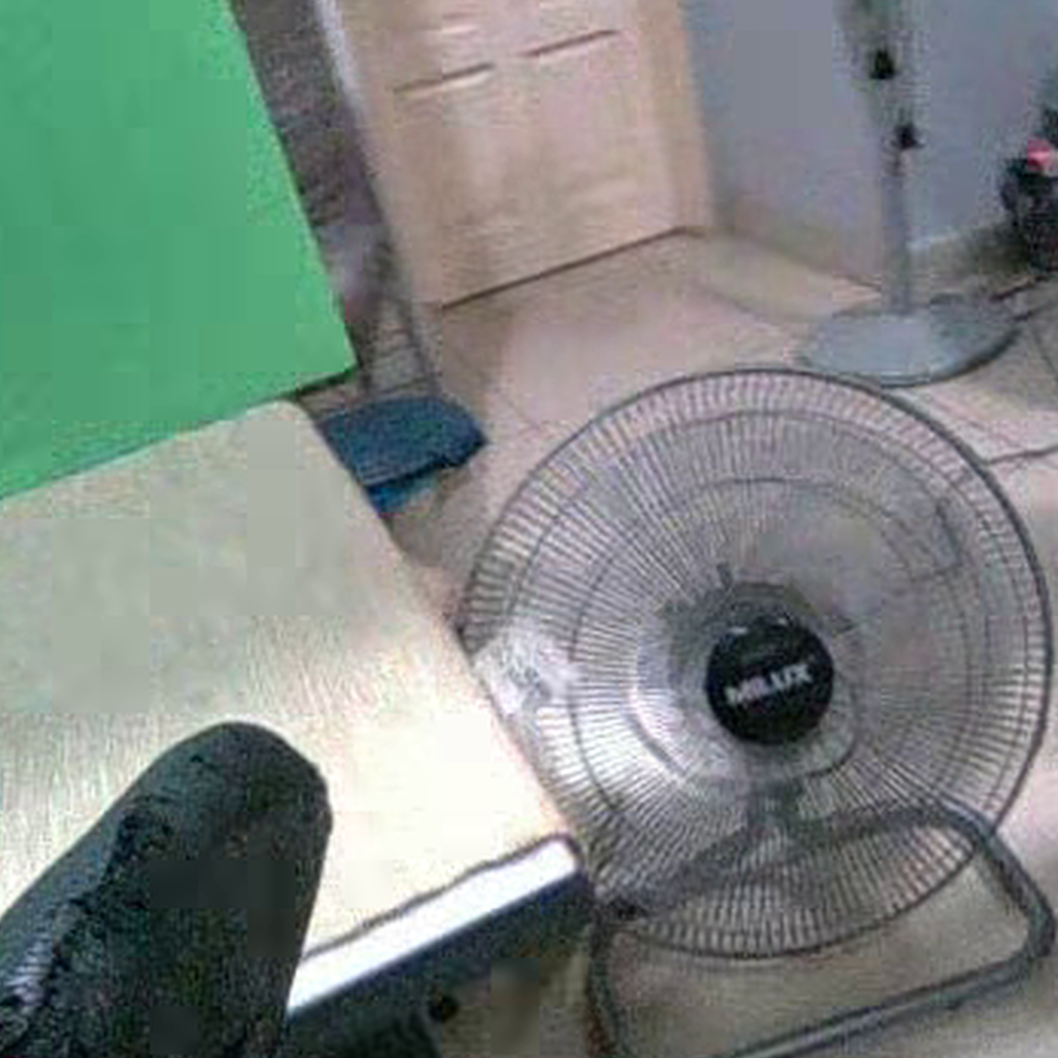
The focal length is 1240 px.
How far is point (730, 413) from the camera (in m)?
0.850
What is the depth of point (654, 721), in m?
0.849
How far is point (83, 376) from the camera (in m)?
0.489
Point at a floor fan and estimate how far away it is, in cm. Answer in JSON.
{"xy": [766, 669], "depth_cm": 81.6}
